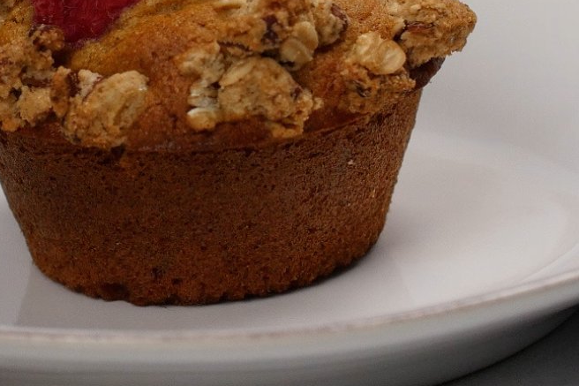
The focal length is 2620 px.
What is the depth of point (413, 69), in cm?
39.5
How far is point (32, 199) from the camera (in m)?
0.41
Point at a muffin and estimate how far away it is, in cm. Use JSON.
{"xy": [197, 70], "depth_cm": 38.2}
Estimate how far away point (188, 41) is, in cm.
38.5
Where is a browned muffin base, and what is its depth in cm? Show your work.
Position in the image: (200, 208)
Edge pixels: (18, 219), (391, 193)
Size in pixels = √((391 - 18)² + (219 - 193)²) = 374 px
True size ≈ 5.7 cm
Distance from the camera = focal length · true size / size in pixels = 2620 · 5.7 / 374 = 39.9 cm
